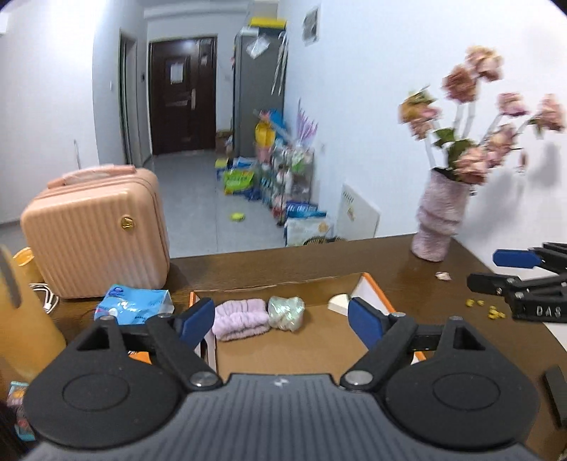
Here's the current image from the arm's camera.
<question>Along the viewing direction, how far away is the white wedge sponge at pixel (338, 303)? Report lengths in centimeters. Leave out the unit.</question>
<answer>49.4</answer>
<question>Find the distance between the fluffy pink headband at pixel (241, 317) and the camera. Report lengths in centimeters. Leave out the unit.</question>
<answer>42.6</answer>
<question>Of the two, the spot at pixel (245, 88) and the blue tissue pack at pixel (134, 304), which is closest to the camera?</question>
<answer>blue tissue pack at pixel (134, 304)</answer>
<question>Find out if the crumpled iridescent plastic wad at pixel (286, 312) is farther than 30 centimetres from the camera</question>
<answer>yes</answer>
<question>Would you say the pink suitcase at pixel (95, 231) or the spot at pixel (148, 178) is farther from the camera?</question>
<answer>spot at pixel (148, 178)</answer>
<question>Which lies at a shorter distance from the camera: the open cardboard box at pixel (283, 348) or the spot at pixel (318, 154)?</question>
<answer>open cardboard box at pixel (283, 348)</answer>
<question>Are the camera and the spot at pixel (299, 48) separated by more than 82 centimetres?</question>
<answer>yes</answer>
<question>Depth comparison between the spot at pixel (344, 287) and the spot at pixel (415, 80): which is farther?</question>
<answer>spot at pixel (415, 80)</answer>
